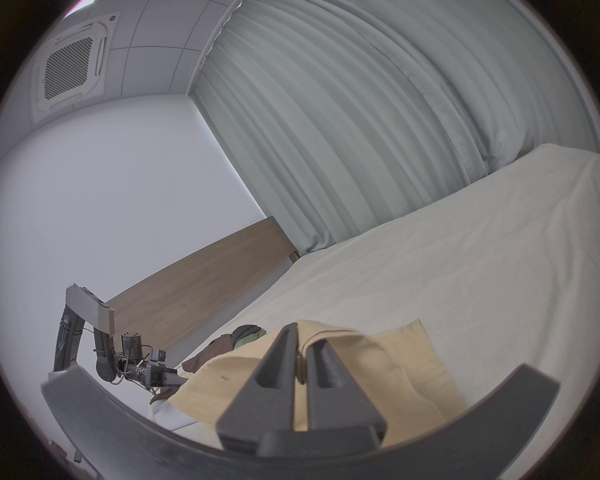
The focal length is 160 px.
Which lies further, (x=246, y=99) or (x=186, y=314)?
(x=246, y=99)

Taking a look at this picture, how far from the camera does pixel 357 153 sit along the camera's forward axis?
2.859ft

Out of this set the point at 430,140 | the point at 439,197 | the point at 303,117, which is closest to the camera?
the point at 430,140

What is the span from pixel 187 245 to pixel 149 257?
27.1cm

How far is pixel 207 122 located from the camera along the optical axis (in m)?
1.39

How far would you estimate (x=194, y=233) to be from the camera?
1.06m

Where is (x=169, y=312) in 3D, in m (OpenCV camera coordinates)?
(-0.733, 0.410, 0.718)

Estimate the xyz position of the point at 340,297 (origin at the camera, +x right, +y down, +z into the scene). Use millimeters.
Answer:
(133, 183, 501)

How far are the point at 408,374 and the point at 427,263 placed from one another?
1.021 ft

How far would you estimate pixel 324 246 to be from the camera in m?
1.31

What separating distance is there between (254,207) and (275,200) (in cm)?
25.6

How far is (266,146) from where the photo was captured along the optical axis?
1.21 meters

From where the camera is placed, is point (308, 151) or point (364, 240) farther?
point (308, 151)

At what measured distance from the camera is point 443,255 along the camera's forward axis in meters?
0.34

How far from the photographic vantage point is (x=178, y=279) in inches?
32.54

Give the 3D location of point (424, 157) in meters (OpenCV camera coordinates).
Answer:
(0.694, -0.456, 0.695)

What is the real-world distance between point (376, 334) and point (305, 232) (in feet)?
3.63

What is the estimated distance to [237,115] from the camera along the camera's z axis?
1.20 metres

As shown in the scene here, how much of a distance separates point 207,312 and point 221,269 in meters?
0.29

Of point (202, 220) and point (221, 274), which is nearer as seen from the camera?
point (221, 274)

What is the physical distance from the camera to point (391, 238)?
0.68 metres

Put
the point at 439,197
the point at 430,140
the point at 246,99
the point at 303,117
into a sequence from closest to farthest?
the point at 430,140, the point at 439,197, the point at 303,117, the point at 246,99

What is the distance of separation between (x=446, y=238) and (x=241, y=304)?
44.64 inches
